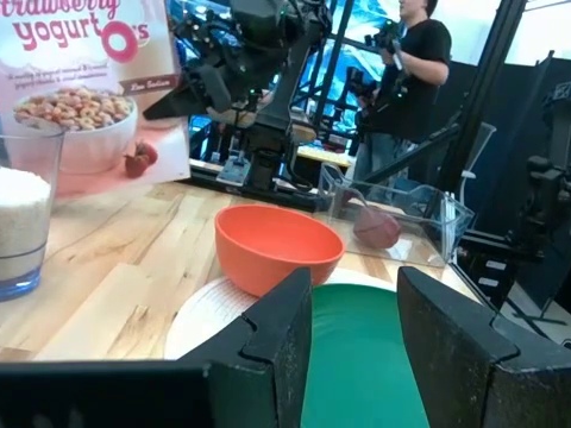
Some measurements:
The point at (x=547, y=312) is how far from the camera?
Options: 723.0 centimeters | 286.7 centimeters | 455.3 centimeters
286.7 centimeters
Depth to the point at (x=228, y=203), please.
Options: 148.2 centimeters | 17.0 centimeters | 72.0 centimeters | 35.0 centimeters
72.0 centimeters
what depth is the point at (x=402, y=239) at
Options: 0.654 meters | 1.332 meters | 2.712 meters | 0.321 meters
0.654 meters
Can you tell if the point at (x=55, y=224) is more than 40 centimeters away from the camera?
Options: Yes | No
Yes
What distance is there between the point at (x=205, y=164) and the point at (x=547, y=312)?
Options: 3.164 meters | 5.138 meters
3.164 meters
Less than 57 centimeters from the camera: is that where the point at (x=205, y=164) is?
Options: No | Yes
No
